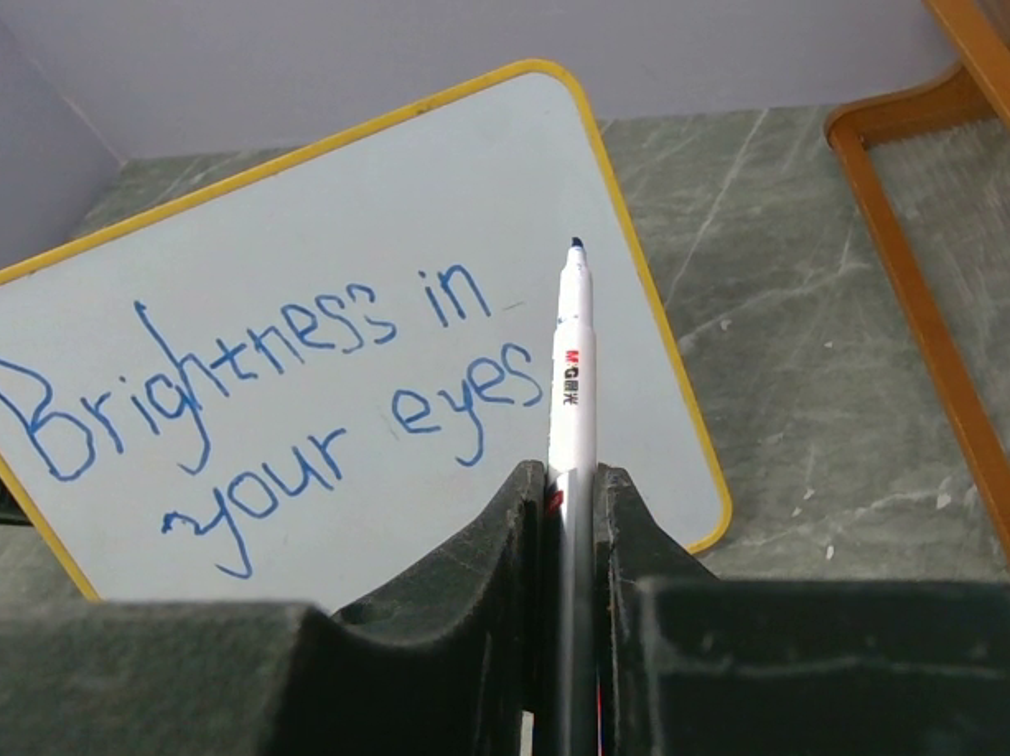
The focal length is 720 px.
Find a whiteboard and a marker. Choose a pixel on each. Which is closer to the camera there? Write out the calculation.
Whiteboard: pixel (239, 379), depth: about 36.6 cm
Marker: pixel (569, 742), depth: about 10.2 cm
Depths: 10.2 < 36.6
Closer: marker
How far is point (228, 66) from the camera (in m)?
0.746
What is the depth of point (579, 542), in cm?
12.6
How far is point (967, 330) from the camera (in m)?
0.483
